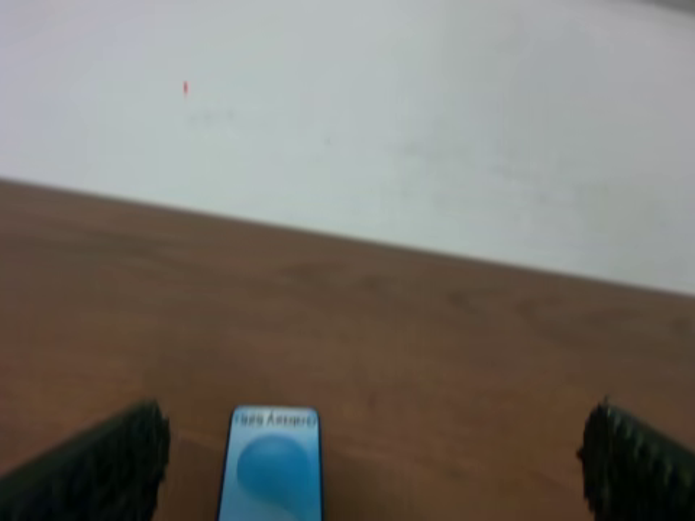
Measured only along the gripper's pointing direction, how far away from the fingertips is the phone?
0.181m
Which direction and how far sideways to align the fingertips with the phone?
Left: 0.083m
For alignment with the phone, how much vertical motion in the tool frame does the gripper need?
Down: 0.232m
